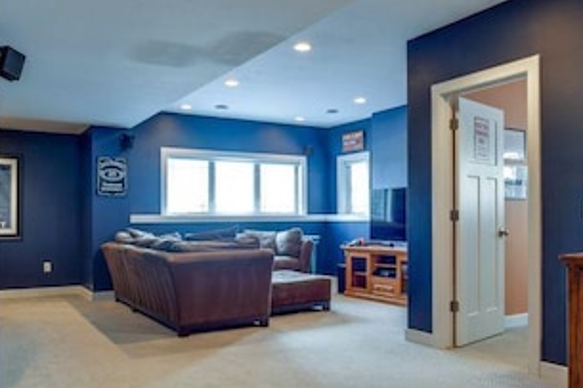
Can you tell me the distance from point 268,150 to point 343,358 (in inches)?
209

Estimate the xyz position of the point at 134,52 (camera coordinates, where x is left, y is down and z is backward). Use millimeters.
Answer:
(1185, -1071, -4386)

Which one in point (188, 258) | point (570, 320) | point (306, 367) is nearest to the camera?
point (570, 320)

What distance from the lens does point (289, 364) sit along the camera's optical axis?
3.81 m

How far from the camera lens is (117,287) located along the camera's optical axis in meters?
6.62

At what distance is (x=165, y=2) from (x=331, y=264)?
6.21 metres

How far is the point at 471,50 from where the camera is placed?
407 centimetres

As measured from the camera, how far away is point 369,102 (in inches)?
289

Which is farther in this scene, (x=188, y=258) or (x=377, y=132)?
(x=377, y=132)

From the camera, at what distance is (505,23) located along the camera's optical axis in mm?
3816

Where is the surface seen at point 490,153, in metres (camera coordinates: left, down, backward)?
(-1.66, -0.33, -4.62)

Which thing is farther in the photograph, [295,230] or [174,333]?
[295,230]

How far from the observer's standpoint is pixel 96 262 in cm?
711

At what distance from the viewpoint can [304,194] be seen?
29.9 feet

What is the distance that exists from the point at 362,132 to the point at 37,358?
18.8ft

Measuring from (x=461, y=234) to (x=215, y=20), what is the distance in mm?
2358

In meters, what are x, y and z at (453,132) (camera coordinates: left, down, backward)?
(-1.26, -0.46, -4.29)

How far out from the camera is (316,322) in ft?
17.5

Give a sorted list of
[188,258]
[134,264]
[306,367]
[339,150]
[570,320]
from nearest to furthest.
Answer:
[570,320] < [306,367] < [188,258] < [134,264] < [339,150]

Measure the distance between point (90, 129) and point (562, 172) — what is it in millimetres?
5846

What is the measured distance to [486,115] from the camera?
15.1 ft

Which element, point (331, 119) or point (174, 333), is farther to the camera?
point (331, 119)

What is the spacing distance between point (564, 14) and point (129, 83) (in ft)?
12.1
